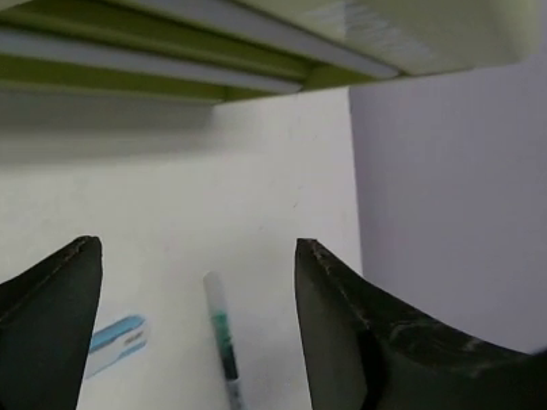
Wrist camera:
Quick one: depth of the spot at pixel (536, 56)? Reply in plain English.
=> Depth: 0.627 metres.
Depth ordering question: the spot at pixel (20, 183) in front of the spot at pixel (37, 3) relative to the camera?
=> no
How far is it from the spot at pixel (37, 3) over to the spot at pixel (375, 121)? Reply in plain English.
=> Just about 0.602 metres.
